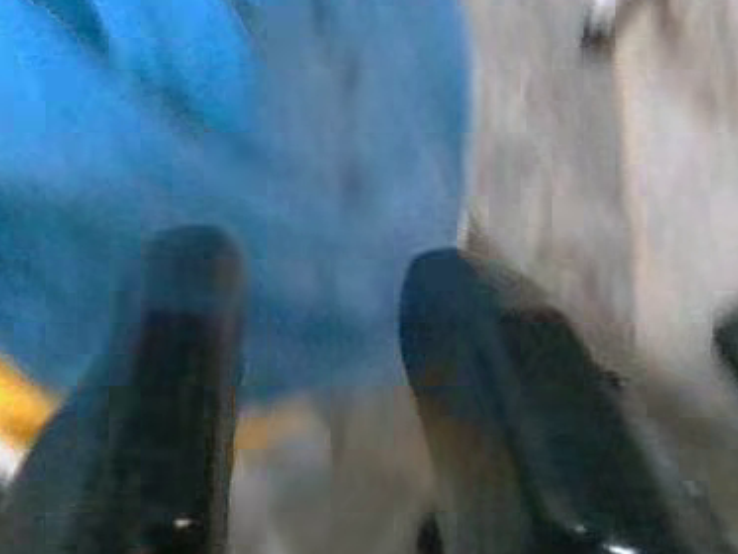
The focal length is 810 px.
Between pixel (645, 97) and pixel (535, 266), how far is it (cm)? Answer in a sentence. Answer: The direct distance between pixel (535, 266) and pixel (645, 97) works out to 21.7 cm.
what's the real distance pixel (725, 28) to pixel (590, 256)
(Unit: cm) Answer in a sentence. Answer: The distance separating pixel (725, 28) and pixel (590, 256) is roughly 29.2 cm.
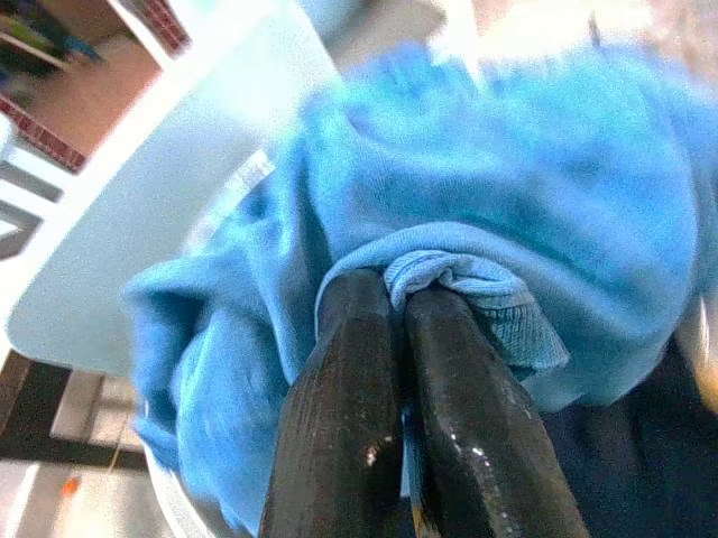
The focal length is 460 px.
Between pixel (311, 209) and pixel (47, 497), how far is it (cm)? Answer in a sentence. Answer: The direct distance between pixel (47, 497) and pixel (311, 209) works out to 131.9 cm.
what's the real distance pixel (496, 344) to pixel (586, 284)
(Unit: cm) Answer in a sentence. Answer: The distance separating pixel (496, 344) and pixel (586, 284) is roughly 3.3 cm.
